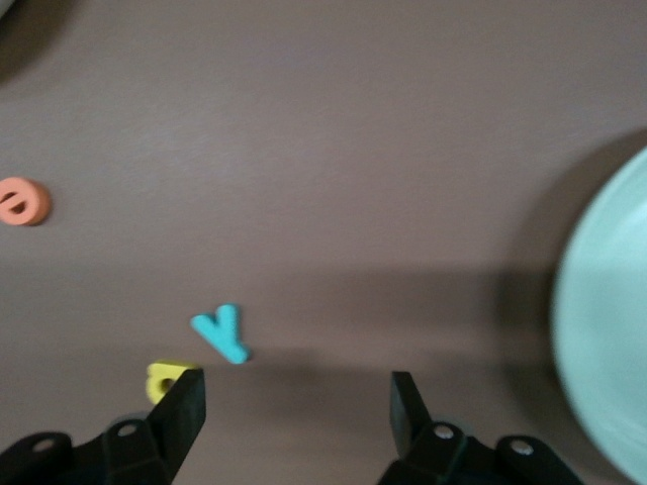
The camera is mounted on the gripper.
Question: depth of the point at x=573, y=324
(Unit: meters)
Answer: Roughly 0.19 m.

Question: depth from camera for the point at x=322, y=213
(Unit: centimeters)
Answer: Roughly 21 cm.

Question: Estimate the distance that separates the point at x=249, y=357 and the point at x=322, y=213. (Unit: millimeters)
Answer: Roughly 90 mm.

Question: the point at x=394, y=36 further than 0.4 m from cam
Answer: No.

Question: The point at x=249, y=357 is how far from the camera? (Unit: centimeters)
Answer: Roughly 22 cm.

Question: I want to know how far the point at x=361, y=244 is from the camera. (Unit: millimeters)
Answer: Roughly 211 mm.

